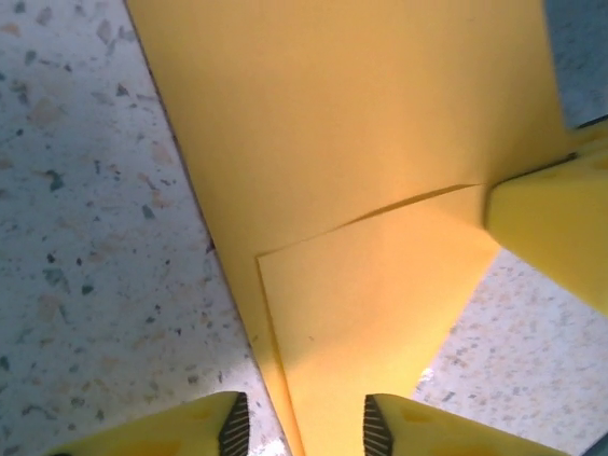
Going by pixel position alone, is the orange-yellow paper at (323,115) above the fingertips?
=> Yes.
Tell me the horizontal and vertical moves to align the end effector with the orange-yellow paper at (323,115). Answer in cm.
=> Right 0.3 cm, then up 5.8 cm.
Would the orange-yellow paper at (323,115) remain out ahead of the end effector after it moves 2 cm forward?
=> Yes.
